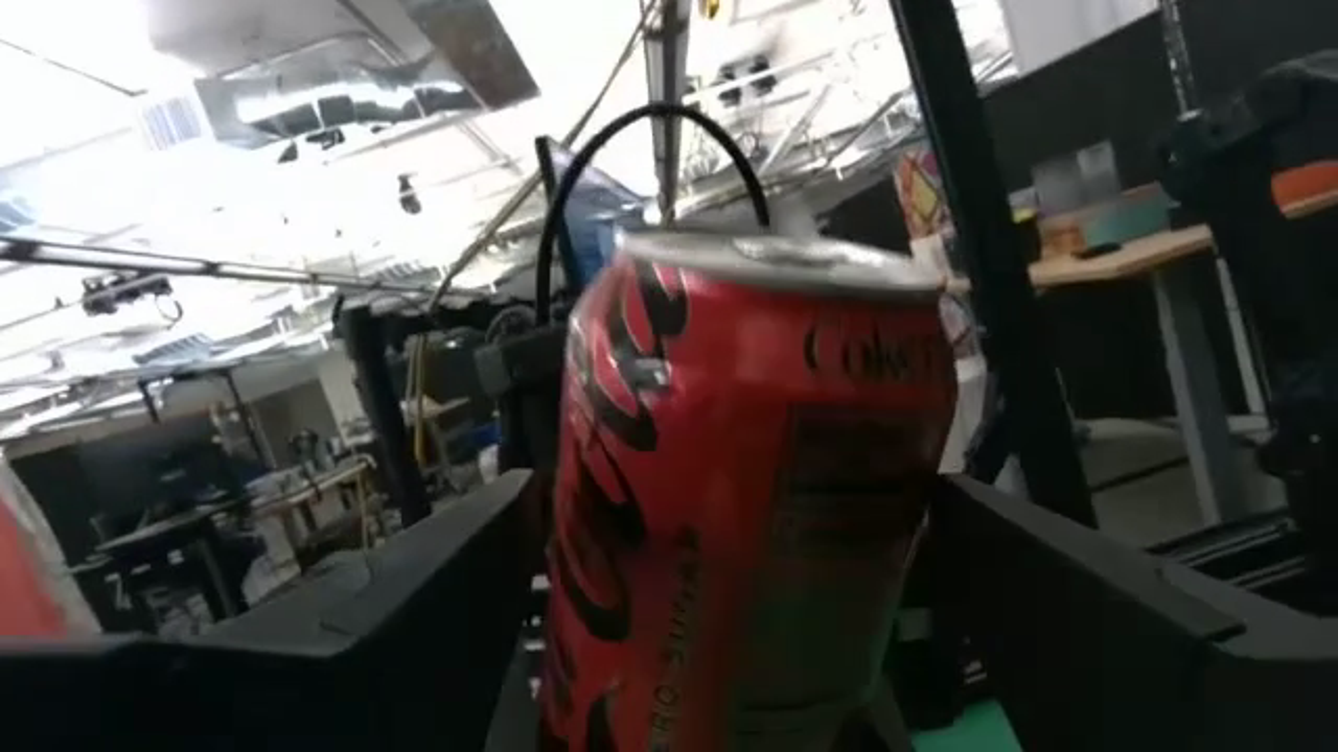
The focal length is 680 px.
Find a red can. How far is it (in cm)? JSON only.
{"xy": [759, 393], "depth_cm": 8.5}
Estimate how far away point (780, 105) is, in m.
4.20
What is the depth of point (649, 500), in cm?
9.2
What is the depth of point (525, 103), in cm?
388.1
